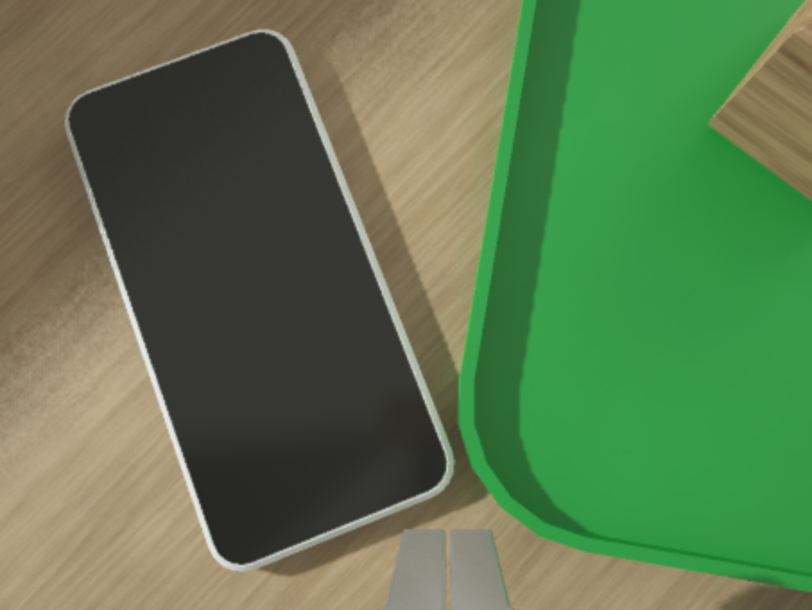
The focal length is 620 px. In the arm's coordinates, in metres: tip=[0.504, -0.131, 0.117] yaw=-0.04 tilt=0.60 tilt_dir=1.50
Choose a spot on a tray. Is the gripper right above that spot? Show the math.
Tray: at (728, 293)
Going straight down, the gripper lands at: (442, 511)
Gap right in the image: about 0.082 m
Gap up in the image: about 0.060 m
Image right, in the arm's axes = (cos(yaw), sin(yaw)) = (cos(-0.04), sin(-0.04)) = (0.999, -0.040)
Image up, in the arm's axes = (-sin(yaw), cos(yaw)) = (0.040, 0.999)
Move = gap right * image right + gap up * image up = 0.082 * (0.999, -0.040) + 0.060 * (0.040, 0.999) = (0.084, 0.057) m
Goal = tip + move = (0.504, -0.131) + (0.084, 0.057) = (0.588, -0.074) m
Distance to move = sqrt(0.084^2 + 0.057^2) = 0.102 m
Lined up (within 0.02 m)? 0.102 >= 0.02, so no
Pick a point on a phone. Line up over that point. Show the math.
Phone: at (257, 300)
Going straight down, the gripper lands at: (442, 511)
Gap right in the image: about -0.051 m
Gap up in the image: about 0.058 m
Image right, in the arm's axes = (cos(yaw), sin(yaw)) = (cos(-0.04), sin(-0.04)) = (0.999, -0.040)
Image up, in the arm's axes = (-sin(yaw), cos(yaw)) = (0.040, 0.999)
Move = gap right * image right + gap up * image up = -0.051 * (0.999, -0.040) + 0.058 * (0.040, 0.999) = (-0.049, 0.060) m
Goal = tip + move = (0.504, -0.131) + (-0.049, 0.060) = (0.455, -0.071) m
Distance to move = sqrt((-0.049)^2 + 0.060^2) = 0.077 m
Lined up already (within 0.02 m)? 0.077 >= 0.02, so no
